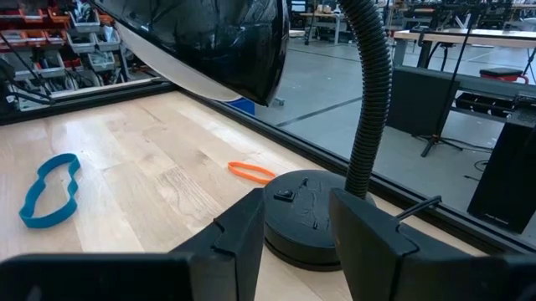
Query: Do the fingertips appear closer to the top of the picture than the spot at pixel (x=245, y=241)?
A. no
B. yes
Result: B
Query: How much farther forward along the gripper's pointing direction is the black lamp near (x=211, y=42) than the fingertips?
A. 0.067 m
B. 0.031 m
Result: A
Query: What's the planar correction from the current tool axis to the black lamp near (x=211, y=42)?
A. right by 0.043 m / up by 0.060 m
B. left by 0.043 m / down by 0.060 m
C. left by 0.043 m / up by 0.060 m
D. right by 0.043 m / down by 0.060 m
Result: C
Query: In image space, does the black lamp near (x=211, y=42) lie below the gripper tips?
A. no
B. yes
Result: A
